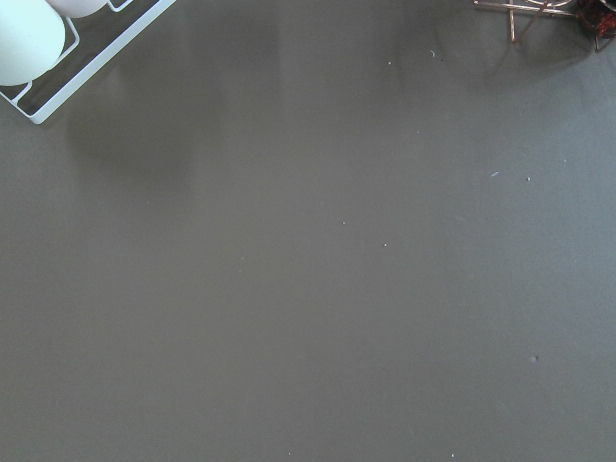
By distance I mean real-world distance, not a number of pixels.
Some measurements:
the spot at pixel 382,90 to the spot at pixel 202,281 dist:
24.8 centimetres
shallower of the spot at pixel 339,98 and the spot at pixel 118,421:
The spot at pixel 118,421
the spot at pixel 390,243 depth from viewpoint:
41.6 centimetres
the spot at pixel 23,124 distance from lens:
42.2 centimetres
